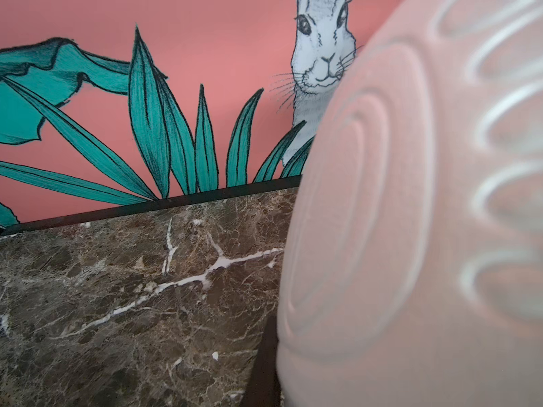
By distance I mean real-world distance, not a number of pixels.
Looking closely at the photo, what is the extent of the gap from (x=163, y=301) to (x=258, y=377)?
233mm

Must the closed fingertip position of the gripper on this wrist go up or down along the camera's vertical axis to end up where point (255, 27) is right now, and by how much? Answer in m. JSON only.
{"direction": "up", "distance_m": 0.198}

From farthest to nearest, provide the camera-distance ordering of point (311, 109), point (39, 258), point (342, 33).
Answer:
point (39, 258) > point (311, 109) > point (342, 33)

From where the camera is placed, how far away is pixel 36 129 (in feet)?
0.883

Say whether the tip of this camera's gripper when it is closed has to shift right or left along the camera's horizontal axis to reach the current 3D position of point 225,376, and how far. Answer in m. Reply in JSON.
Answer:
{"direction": "left", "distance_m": 0.046}

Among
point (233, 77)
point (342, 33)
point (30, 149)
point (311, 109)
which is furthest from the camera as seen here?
point (30, 149)

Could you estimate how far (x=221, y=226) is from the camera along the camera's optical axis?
0.297 m

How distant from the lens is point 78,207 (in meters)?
0.370

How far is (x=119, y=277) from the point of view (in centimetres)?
28.7

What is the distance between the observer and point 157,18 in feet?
0.657

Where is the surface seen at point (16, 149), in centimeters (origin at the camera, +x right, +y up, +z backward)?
(-30.3, 6.1, -28.9)

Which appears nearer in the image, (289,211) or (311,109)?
(311,109)

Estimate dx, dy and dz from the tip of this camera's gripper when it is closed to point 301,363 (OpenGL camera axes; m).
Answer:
(0.004, 0.002, 0.026)

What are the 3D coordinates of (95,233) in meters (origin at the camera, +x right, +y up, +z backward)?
(-0.240, -0.038, -0.330)

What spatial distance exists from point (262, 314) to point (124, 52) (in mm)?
270

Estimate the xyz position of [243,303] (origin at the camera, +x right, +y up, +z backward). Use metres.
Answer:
(-0.029, -0.097, -0.243)

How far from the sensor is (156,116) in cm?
26.2

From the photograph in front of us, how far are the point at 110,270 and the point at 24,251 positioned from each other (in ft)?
0.492

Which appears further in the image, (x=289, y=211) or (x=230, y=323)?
(x=289, y=211)

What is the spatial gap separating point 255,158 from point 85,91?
0.189m

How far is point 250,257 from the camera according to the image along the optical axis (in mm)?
268

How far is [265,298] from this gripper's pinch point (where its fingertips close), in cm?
15.2

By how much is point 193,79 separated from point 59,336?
295 mm

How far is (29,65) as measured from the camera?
222mm

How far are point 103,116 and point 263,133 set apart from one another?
0.178 metres

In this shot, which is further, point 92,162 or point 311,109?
point 92,162

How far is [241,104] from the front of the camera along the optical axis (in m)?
0.257
